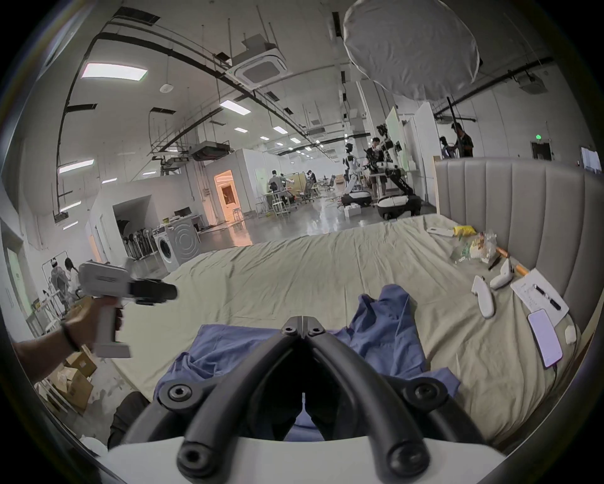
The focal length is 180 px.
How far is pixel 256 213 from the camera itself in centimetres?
693.2

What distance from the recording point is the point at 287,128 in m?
6.688

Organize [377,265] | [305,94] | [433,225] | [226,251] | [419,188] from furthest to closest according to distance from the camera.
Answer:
1. [305,94]
2. [419,188]
3. [226,251]
4. [433,225]
5. [377,265]

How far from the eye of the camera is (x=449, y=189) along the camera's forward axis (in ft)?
2.430

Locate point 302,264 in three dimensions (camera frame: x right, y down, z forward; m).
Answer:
(0.000, 0.100, 0.786)

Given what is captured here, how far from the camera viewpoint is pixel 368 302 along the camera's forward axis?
43.2 centimetres

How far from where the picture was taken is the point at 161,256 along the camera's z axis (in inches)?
97.55

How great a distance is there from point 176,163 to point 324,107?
676.6cm

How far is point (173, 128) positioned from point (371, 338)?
8950 millimetres

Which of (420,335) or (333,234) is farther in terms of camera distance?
(333,234)

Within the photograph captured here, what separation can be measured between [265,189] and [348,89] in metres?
5.360

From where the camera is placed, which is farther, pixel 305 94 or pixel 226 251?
pixel 305 94

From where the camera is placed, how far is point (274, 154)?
720.3 cm

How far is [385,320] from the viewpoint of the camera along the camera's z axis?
36.1 cm

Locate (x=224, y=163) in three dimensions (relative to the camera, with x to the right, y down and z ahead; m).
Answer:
(-3.373, -3.377, 6.760)

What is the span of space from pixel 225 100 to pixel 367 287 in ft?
16.093

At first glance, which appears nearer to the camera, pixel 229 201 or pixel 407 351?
pixel 407 351

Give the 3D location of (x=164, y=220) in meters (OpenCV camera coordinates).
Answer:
(-2.172, -0.347, 2.262)

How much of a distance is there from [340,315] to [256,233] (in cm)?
391.0

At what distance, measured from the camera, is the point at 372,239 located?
2.813ft

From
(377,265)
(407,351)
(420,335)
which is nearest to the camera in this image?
(407,351)

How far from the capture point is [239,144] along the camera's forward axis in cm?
689.3

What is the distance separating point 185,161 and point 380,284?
8.519 meters
